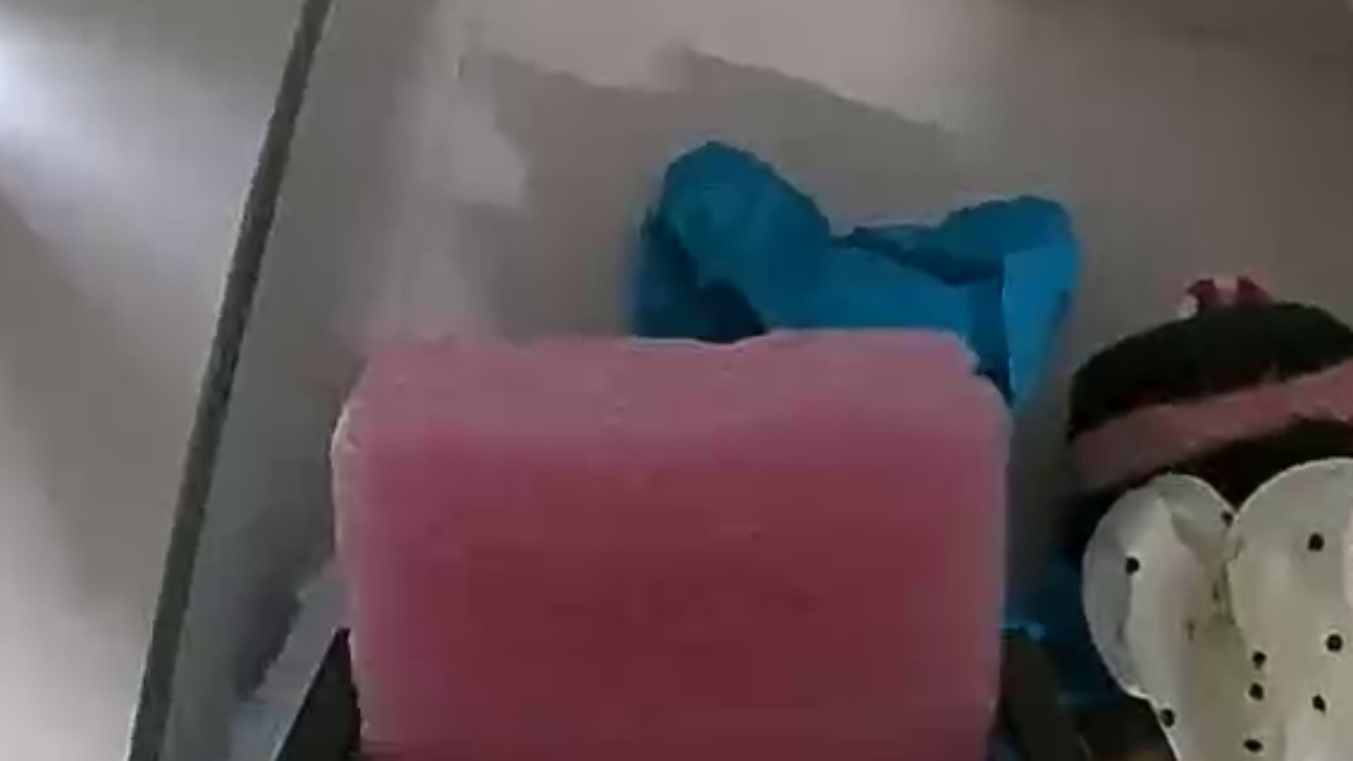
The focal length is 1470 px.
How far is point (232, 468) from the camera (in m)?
0.173
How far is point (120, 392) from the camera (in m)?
0.823
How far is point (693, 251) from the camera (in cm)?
23.2
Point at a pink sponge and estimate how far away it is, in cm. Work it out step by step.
Position in the image: (666, 609)
Edges: (374, 757), (984, 745)
Size in pixels = √((984 − 374)² + (757 − 745)²) = 610 px
Actual size ≈ 4.3 cm
Depth = focal length × actual size / size in pixels = 1470 × 4.3 / 610 = 10.4 cm
